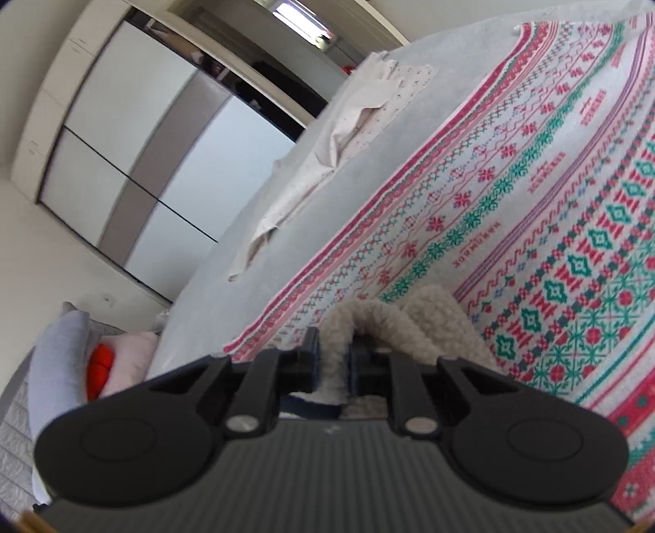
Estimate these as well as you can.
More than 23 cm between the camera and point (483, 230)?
no
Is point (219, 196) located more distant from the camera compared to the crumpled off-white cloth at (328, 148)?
yes
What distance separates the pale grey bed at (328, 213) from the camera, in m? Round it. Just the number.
0.41
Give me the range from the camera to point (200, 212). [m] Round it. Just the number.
1.90
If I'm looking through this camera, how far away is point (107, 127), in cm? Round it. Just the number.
149
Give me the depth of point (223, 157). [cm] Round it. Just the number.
174
